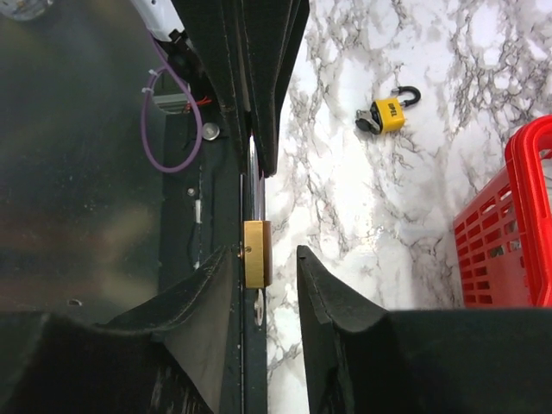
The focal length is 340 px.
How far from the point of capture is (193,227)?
0.513 metres

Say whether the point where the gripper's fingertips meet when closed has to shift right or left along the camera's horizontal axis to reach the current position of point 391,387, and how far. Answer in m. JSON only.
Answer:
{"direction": "right", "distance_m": 0.020}

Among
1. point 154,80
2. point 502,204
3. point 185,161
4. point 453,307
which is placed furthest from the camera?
point 154,80

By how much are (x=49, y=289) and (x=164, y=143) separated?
29.0 cm

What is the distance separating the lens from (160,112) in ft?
1.843

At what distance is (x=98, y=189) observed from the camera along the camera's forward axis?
0.548 meters

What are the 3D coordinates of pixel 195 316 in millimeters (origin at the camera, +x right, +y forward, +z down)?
(-21, 85, 27)

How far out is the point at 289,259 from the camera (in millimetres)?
486

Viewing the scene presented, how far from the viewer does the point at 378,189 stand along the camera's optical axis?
0.490m

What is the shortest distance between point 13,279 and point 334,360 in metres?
0.648

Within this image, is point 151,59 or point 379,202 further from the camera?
point 151,59

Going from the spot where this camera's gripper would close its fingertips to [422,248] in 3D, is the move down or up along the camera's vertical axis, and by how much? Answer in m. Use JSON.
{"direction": "down", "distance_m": 0.036}

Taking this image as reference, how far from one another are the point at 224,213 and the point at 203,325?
0.424m

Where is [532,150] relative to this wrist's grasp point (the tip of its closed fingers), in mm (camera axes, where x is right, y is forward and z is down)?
(187, 89, -61)

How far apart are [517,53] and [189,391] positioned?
636 millimetres

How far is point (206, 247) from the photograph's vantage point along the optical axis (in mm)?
505

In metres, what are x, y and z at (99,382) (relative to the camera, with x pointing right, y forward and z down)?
(-0.025, 0.047, 0.024)

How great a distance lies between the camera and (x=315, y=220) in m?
0.492

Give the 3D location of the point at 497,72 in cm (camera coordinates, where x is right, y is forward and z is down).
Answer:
(32.9, 50.3, -20.6)

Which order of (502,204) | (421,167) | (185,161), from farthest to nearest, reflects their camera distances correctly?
1. (185,161)
2. (421,167)
3. (502,204)

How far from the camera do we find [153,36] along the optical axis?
0.431 metres

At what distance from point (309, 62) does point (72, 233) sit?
471mm

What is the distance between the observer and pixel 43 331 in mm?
36

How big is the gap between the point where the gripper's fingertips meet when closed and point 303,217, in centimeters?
34.9

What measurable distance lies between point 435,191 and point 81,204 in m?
0.547

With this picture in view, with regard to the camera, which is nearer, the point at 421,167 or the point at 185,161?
the point at 421,167

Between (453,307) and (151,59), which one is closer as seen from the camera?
(453,307)
